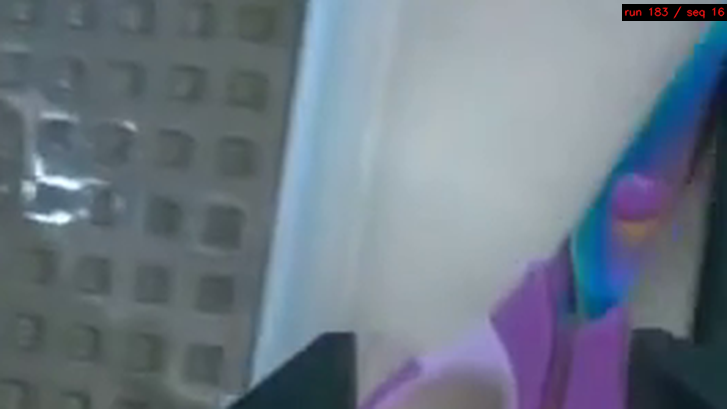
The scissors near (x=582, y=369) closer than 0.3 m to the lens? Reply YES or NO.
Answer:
YES
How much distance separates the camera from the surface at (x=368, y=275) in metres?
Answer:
approx. 0.213 m
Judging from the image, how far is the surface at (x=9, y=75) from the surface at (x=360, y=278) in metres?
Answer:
approx. 0.116 m
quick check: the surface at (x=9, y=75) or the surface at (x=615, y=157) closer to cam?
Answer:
the surface at (x=615, y=157)
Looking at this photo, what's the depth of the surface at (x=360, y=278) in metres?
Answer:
approx. 0.213 m
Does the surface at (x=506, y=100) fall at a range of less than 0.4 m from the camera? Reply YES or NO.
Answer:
YES
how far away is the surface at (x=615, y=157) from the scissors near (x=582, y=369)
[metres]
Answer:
approx. 0.048 m
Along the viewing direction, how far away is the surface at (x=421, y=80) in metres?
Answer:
approx. 0.217 m
